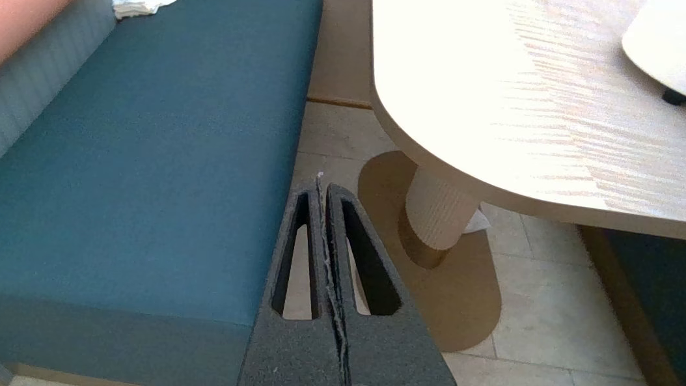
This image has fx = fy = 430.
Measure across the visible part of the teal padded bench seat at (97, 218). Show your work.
Actual size ≈ 86.5 cm
Edges: (69, 372), (134, 18)
Size in the image = sqrt((134 - 69)^2 + (372 - 18)^2) = 360 px
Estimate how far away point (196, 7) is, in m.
1.186
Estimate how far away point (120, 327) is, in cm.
62.5
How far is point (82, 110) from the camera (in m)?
0.856
